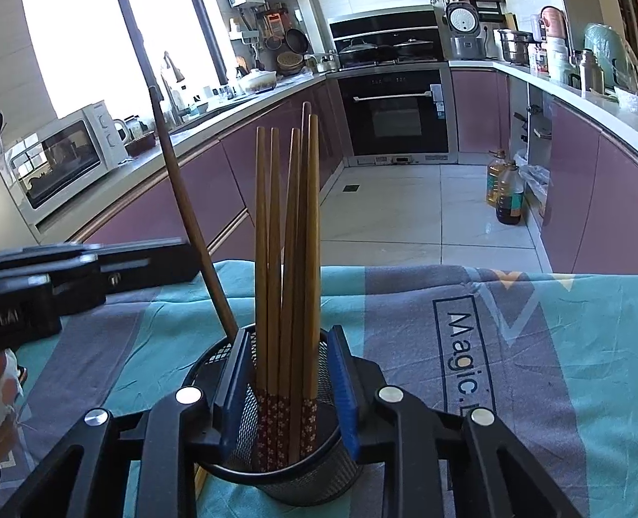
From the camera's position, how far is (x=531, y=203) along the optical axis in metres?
1.34

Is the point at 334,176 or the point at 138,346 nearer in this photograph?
the point at 138,346

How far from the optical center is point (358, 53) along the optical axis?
1987 mm

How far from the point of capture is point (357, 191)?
2107mm

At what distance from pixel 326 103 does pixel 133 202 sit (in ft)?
5.86

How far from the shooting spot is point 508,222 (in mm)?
1473

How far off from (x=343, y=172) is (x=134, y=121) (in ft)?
5.38

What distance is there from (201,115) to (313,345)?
1.75m

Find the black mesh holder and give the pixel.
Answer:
(285,472)

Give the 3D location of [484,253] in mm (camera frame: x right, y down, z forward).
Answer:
(804, -28, 1347)

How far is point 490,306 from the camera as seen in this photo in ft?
0.80

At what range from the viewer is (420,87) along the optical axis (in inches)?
73.79

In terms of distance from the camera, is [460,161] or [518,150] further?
[460,161]

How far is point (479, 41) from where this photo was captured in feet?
5.29

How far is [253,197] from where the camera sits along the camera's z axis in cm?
130.1

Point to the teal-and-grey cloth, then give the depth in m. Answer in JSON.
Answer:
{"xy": [537, 366], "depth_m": 0.188}

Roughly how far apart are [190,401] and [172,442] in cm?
1.6

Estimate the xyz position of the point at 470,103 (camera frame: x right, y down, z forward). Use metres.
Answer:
(1.098, -1.093, 1.812)
